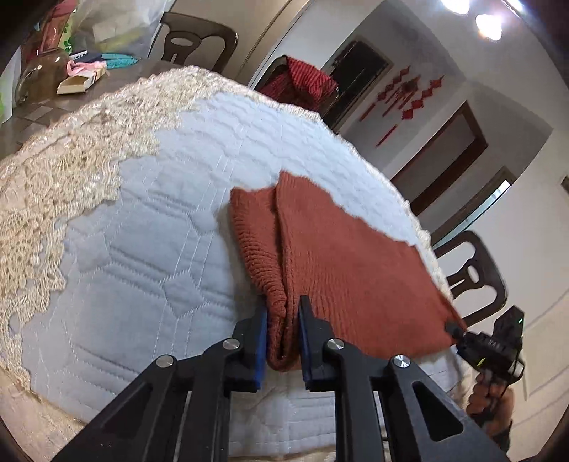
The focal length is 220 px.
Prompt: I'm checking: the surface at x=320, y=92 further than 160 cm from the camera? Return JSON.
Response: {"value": false}

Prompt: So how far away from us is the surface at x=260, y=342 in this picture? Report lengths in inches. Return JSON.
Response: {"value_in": 3.1}

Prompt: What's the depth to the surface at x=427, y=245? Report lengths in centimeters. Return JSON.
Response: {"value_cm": 49.4}

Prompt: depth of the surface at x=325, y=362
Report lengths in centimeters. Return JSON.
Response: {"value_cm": 7.3}

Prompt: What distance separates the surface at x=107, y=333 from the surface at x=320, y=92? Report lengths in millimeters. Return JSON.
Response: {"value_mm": 1154}

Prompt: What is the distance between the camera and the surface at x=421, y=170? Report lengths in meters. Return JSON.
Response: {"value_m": 2.485}

